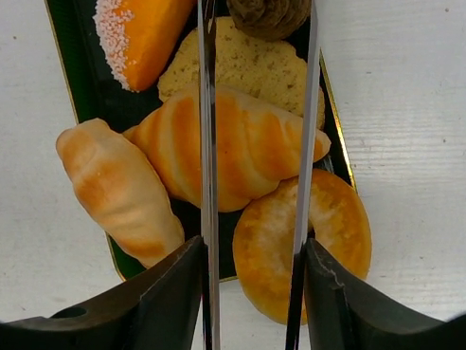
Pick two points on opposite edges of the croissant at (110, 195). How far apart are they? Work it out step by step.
Actual size ~ 4.5 cm
Edge pixels: (88, 212), (151, 168)
Size in pixels = sqrt((151 - 88)**2 + (212 - 168)**2) = 77 px
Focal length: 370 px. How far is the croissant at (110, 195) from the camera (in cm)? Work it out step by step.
Depth = focal length * actual size / size in pixels = 370 * 4.5 / 77 = 21.6 cm
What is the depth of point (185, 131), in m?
0.199
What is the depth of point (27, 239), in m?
0.312
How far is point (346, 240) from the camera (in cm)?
20.3
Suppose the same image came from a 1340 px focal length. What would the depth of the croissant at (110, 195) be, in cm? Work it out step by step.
Depth = focal length * actual size / size in pixels = 1340 * 4.5 / 77 = 78.3 cm
